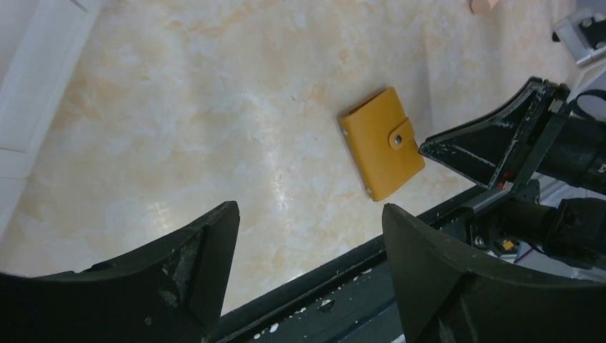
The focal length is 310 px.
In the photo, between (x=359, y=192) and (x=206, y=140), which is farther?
(x=359, y=192)

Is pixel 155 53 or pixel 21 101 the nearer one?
pixel 21 101

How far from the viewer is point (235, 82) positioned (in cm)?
26.1

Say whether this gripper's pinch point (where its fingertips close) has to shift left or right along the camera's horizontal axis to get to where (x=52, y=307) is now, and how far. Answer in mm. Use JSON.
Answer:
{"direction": "left", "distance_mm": 40}

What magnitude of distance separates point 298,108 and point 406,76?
0.483 ft

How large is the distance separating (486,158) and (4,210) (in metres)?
0.36

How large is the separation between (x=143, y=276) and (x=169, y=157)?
0.19 m

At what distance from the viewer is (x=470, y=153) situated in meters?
0.30

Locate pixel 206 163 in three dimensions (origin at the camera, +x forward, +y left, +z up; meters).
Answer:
(0.258, 0.085, 0.007)

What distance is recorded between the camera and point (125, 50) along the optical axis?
219 mm

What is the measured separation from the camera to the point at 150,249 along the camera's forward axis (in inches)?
3.50

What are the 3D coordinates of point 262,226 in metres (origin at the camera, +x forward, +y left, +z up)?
(0.292, 0.043, -0.052)

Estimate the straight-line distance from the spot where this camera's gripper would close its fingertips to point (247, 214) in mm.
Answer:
146

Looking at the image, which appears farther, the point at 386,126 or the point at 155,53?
the point at 386,126

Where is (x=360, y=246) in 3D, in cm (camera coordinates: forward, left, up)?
(35.9, -6.1, -8.8)

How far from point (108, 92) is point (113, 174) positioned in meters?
0.06

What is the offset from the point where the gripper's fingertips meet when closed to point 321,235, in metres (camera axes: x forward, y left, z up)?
(0.178, -0.015, -0.048)

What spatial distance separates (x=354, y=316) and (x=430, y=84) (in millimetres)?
295

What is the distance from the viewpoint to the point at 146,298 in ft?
0.22

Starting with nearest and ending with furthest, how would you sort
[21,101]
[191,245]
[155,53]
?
[191,245]
[21,101]
[155,53]

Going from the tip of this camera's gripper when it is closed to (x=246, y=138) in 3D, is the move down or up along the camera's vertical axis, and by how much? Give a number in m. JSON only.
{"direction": "up", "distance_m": 0.049}

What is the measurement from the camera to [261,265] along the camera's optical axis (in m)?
0.30

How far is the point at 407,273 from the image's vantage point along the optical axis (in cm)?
11.0

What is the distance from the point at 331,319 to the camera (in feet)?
1.14

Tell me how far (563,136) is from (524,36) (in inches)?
11.69

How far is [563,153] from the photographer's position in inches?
10.12

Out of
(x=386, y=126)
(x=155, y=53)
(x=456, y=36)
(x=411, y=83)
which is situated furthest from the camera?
(x=456, y=36)
